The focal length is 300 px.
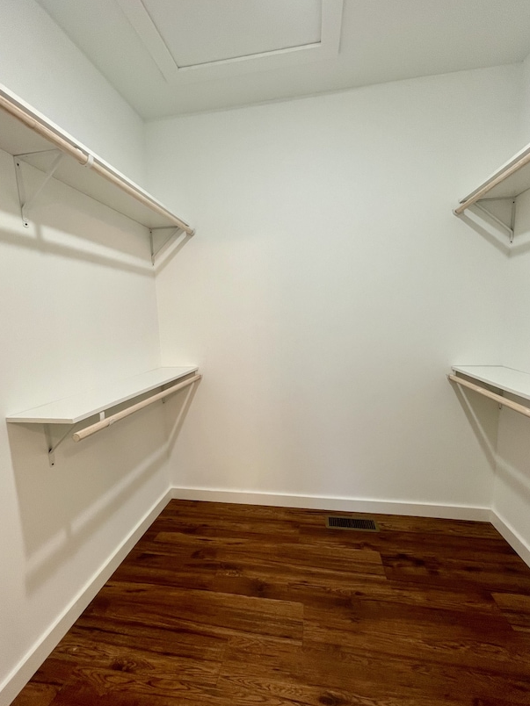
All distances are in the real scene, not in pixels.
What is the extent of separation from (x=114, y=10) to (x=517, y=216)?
2.17 meters

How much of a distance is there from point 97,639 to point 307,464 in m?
1.35

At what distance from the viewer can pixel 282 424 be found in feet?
6.71

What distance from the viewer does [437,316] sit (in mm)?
1827

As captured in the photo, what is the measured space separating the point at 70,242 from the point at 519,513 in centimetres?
265

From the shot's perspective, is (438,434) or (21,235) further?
(438,434)

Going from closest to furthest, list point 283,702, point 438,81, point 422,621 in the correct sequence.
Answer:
point 283,702, point 422,621, point 438,81

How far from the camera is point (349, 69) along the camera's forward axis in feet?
5.38

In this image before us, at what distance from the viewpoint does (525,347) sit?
1.61 meters

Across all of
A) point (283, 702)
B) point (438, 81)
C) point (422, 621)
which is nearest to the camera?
point (283, 702)

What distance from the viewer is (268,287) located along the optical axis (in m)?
1.96

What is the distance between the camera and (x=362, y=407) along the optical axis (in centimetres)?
196

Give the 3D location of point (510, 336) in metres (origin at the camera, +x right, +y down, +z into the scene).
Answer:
(1.37, -0.09, 1.72)

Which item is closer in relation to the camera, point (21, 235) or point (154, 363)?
point (21, 235)

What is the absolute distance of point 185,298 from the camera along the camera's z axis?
206 cm

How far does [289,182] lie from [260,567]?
221 centimetres

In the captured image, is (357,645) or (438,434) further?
(438,434)

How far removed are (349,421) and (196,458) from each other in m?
1.12

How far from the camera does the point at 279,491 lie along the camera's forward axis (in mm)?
2120

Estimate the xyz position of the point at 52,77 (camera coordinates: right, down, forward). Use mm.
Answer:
(-902, -1165, 1285)

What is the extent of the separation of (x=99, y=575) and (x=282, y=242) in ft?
6.77

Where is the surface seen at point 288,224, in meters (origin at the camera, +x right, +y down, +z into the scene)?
(0.15, -0.80, 1.90)

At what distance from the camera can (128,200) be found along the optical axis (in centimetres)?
153
